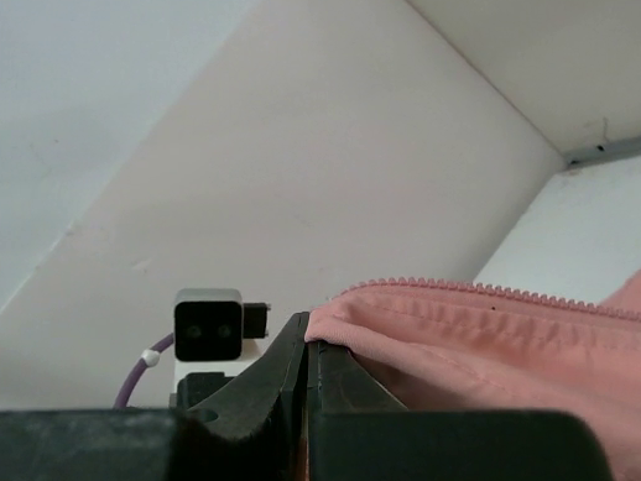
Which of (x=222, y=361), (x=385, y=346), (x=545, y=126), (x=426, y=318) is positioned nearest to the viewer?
(x=385, y=346)

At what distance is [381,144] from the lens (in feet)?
2.59

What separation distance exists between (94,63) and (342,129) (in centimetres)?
37.2

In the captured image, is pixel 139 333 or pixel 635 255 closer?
pixel 635 255

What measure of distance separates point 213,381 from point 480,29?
68.7cm

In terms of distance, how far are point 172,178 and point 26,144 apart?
20.4 centimetres

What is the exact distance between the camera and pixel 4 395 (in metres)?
0.69

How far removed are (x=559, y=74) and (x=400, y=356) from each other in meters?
0.73

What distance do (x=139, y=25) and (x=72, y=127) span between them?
177mm

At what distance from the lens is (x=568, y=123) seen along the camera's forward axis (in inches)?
30.54

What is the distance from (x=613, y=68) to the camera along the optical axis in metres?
0.64

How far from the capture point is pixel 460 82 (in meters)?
0.81

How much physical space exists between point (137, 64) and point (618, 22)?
63.8 cm

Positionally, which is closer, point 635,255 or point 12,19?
point 635,255

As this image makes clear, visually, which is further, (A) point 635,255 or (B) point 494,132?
(B) point 494,132

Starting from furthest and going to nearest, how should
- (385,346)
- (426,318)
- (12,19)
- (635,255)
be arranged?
(12,19), (635,255), (426,318), (385,346)

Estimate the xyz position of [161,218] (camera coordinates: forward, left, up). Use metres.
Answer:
(0.730, 0.235, 0.032)

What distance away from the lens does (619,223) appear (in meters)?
0.60

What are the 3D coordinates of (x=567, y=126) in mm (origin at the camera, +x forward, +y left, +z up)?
(785, -399, 184)

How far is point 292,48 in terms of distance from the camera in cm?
76.0

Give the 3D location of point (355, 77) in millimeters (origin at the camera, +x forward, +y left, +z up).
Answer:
(780, -56, 256)

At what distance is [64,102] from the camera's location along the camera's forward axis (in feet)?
2.32

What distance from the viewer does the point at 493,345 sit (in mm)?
151
